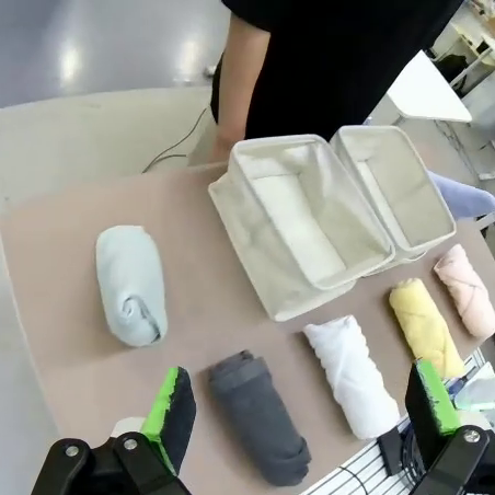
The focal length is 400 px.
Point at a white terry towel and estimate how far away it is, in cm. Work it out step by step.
Pixel: (338, 342)
Opposite edges: (331, 386), (375, 365)
Apparent size = √((375 − 331)² + (386 − 365)²) = 49 px
Physical size ≈ 8.1 cm
Depth = focal length × physical size ÷ apparent size = 400 × 8.1 ÷ 49 = 66.1 cm
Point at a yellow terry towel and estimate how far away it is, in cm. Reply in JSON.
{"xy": [424, 325], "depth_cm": 75.6}
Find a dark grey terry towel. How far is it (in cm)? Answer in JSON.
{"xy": [245, 394], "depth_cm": 52.8}
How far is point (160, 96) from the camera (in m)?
1.871
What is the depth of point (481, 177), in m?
3.613
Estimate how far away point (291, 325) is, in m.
0.683
